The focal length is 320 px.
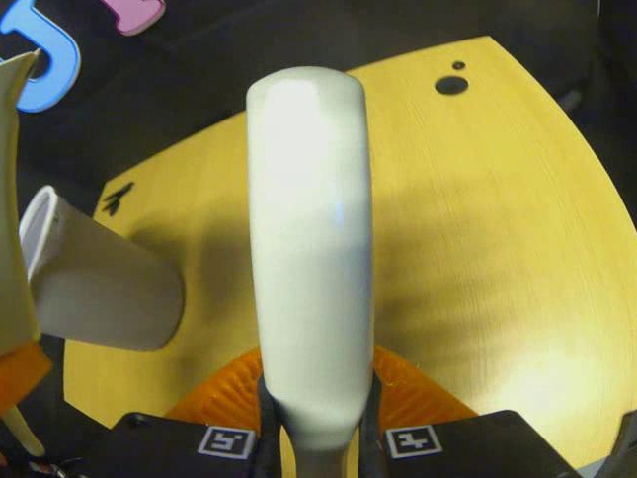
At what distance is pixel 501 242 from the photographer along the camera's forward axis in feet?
0.98

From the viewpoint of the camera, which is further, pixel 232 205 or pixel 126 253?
pixel 232 205

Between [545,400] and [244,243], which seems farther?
[244,243]

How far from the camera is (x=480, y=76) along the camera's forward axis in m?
0.40

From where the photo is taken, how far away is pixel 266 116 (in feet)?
0.28

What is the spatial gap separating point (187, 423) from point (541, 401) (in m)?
0.31

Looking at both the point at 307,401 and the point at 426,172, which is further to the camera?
the point at 426,172

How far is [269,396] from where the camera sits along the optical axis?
98 millimetres

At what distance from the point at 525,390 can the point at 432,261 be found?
0.626ft

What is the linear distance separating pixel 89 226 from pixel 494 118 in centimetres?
55.7

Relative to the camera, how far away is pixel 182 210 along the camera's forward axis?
553mm

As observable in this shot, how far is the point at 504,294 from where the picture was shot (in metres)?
0.28

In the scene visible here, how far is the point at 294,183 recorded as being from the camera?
8.6 cm

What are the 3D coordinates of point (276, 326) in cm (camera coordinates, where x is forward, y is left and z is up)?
(9.4, 1.3, -3.1)

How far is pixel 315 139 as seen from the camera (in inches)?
3.33

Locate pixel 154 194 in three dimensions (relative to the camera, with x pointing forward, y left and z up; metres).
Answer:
(0.627, 0.364, 0.108)

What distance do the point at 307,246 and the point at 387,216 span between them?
0.999 feet
